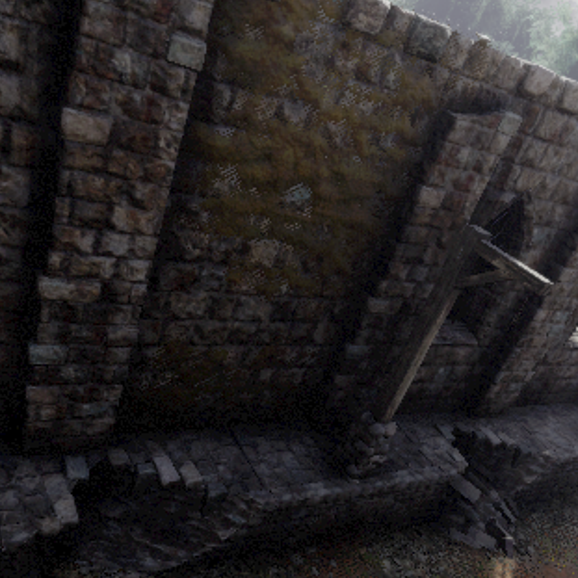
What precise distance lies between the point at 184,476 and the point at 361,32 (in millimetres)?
6681

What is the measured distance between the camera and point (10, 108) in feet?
21.3

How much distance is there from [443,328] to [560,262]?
8.93 ft

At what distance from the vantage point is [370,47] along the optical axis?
821 cm

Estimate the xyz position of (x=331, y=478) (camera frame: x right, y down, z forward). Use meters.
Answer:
(0.76, 3.41, 10.23)

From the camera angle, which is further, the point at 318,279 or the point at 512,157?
the point at 512,157

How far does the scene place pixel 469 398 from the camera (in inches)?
552

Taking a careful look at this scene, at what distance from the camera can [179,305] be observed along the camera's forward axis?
8785 millimetres

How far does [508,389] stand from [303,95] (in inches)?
360

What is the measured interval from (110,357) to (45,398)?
3.38ft

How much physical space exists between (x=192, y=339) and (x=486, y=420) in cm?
834

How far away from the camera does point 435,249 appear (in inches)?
406

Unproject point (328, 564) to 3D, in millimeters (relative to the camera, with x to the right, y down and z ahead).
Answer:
(690, 4900, 9983)

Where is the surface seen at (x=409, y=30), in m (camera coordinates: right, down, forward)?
(1.58, -3.31, 8.35)

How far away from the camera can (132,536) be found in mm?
8888

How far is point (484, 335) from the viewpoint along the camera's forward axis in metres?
12.9

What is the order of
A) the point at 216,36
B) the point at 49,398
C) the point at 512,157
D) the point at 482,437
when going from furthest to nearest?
1. the point at 482,437
2. the point at 512,157
3. the point at 49,398
4. the point at 216,36

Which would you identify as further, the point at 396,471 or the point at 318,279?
the point at 396,471

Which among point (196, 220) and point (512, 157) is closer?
point (196, 220)

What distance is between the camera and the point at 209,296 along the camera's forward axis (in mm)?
8954

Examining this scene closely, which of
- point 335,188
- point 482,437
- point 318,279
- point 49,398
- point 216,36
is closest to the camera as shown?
point 216,36

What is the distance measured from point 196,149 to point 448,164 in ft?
13.1

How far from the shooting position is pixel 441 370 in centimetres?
1287
